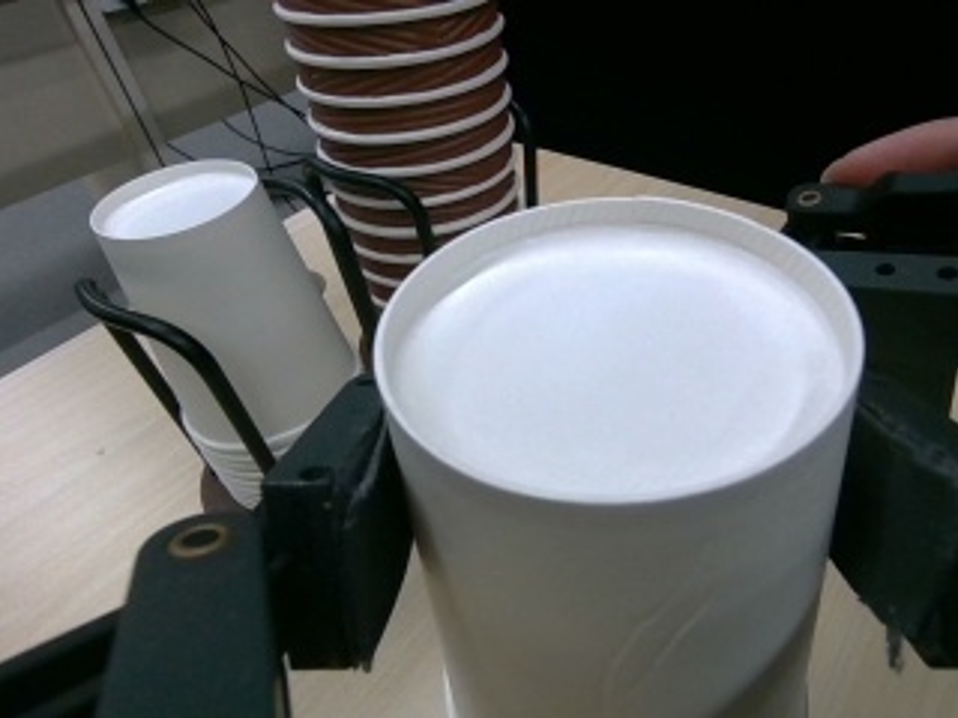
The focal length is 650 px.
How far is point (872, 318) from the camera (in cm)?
12.0
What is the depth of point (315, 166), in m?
0.270
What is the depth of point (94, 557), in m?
0.286
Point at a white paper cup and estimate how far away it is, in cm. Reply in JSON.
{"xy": [618, 348], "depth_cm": 7.9}
